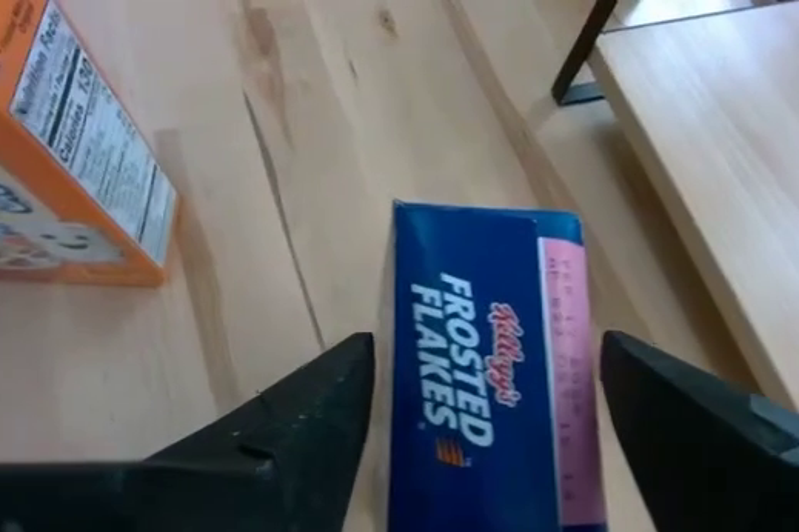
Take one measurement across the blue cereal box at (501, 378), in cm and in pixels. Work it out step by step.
Real size ~ 3.7 cm
Endpoints: (393, 378), (591, 378)
Size in pixels = 591 - 393 = 198 px
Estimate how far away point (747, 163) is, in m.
0.228
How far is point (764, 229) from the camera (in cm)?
21.7
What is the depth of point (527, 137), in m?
0.266
